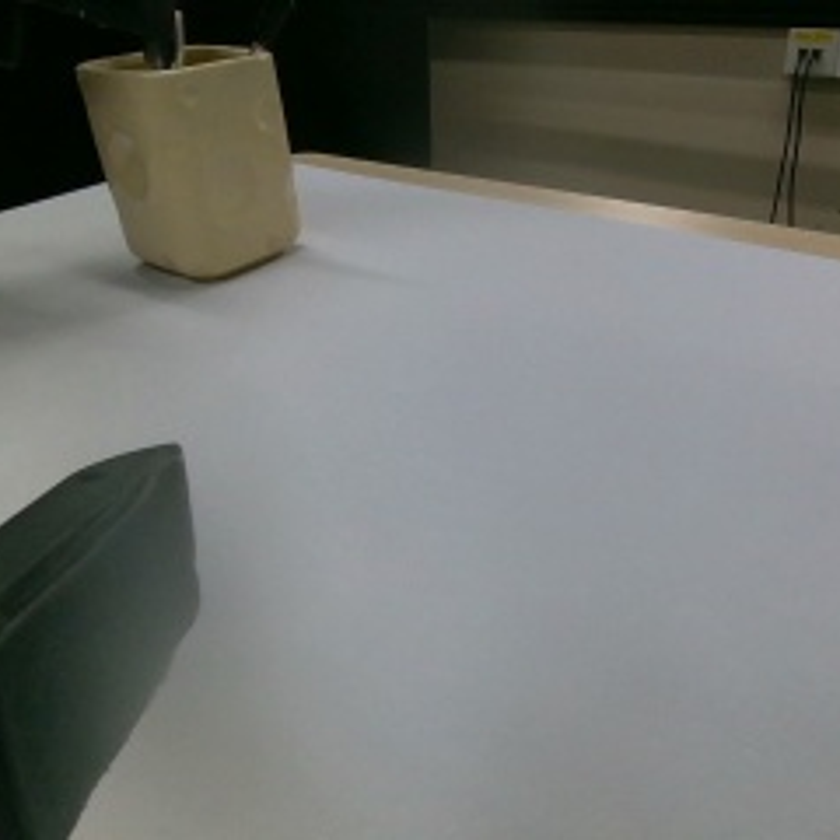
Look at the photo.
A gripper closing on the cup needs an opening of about 9.9 centimeters.
